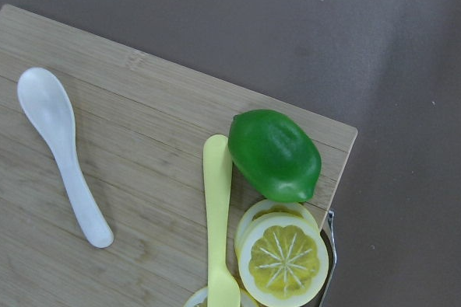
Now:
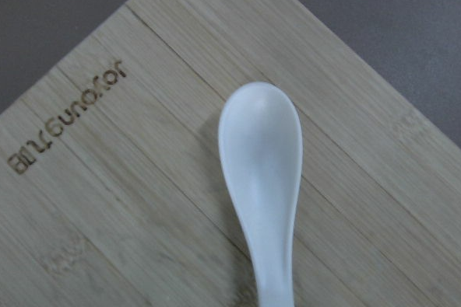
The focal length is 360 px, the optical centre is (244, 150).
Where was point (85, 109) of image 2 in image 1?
out of view
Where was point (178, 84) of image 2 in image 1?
[6, 91]
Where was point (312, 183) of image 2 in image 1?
[89, 111]
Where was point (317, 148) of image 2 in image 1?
[87, 92]
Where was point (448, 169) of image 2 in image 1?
[162, 73]
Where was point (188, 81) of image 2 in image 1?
[11, 88]
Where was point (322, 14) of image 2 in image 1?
[80, 23]
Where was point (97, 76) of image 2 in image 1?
out of view
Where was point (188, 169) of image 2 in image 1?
[23, 131]
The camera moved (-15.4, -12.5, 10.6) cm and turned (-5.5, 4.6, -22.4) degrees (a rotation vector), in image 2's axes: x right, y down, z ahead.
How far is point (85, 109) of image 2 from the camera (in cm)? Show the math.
In image 1: out of view, so can't triangulate
Estimated depth ≈ 17.3 cm
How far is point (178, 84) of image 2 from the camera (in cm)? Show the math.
In image 1: (6, 91)
Lens distortion: small
Corrected for the turn = (6, 91) rotated by (5.5, -4.6, 22.4) degrees = (6, -50)
Disparity in x = 6 − 178 = -172 px
Pixels from centre = 6 − 244 = -238 px
Depth = (focal length × move right − pixels from centre × move ahead) / disparity = (360 × (-15.4) − (-238) × 10.6) / (-172) = (-5544 − (-2522.8)) / (-172) = -3021.2 / (-172) = 17.6 cm
